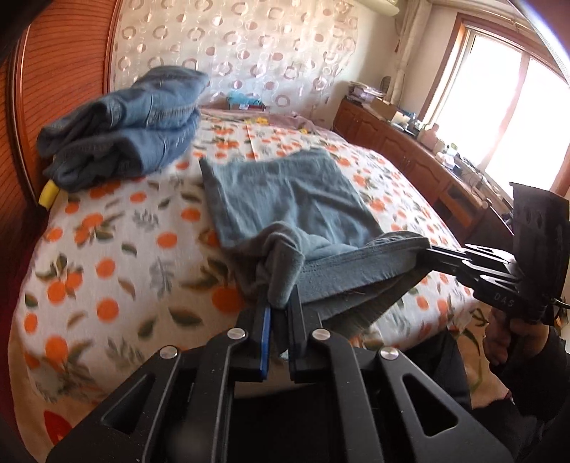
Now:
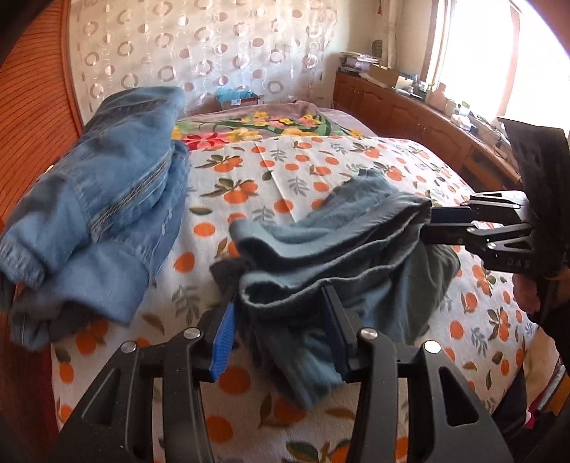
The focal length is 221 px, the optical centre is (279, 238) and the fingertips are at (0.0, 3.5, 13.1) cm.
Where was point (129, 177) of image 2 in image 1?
[173, 104]
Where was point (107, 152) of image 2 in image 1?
[163, 90]
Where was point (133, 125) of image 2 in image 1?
[178, 83]
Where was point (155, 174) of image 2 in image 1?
[184, 111]
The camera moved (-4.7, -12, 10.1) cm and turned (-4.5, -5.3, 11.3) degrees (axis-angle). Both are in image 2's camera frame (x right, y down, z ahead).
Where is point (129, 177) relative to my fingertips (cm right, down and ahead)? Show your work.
In image 1: (173, 104)
Lens distortion: too large to triangulate
Estimated depth ≈ 11.9 cm
Right of the camera ≈ -10.1 cm
Down from the camera ≈ -4.1 cm
From the fingertips = (right, down, depth) − fingertips = (-10.1, -4.1, 11.9) − (0.0, 3.5, 13.1) = (-10.1, -7.6, -1.2) cm
Between the fingers? no
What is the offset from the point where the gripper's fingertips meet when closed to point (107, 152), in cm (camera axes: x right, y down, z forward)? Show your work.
In image 1: (163, 90)
Lens distortion: too large to triangulate
Estimated depth ≈ 11.2 cm
Right of the camera ≈ -12.3 cm
Down from the camera ≈ -6.2 cm
From the fingertips = (right, down, depth) − fingertips = (-12.3, -6.2, 11.2) − (0.0, 3.5, 13.1) = (-12.3, -9.7, -1.9) cm
Between the fingers? no
